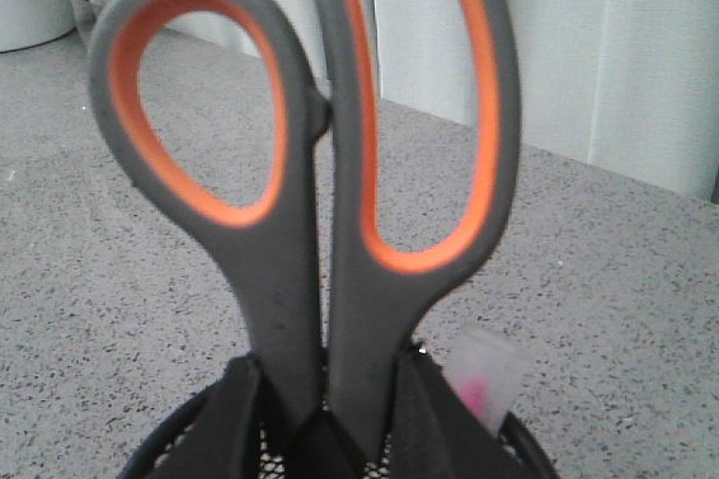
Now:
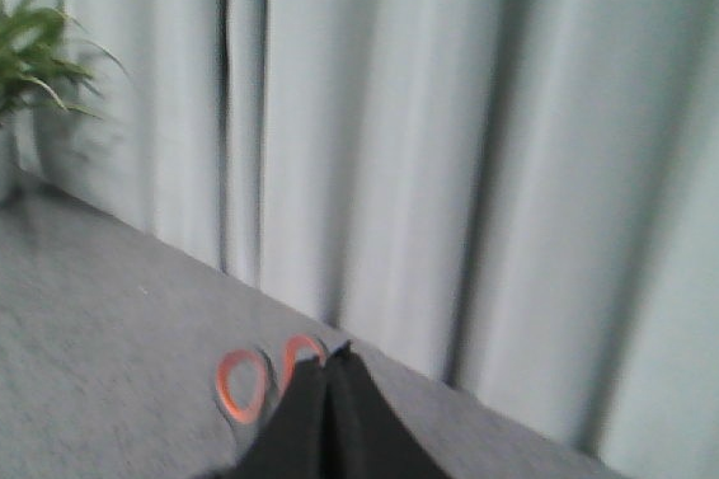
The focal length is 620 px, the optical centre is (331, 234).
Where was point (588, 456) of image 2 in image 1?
out of view
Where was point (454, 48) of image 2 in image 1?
out of view
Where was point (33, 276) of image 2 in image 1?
[87, 101]
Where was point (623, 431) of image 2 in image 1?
out of view
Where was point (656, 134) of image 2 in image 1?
out of view
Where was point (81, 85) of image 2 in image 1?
out of view
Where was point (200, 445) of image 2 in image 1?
hidden
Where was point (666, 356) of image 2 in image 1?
out of view
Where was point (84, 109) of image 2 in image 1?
out of view
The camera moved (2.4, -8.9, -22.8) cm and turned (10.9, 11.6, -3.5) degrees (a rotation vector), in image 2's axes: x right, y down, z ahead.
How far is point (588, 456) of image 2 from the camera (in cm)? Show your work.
In image 1: out of view, so can't triangulate
Depth: about 54.3 cm
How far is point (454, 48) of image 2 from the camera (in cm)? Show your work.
In image 1: out of view, so can't triangulate
Depth: about 51.4 cm
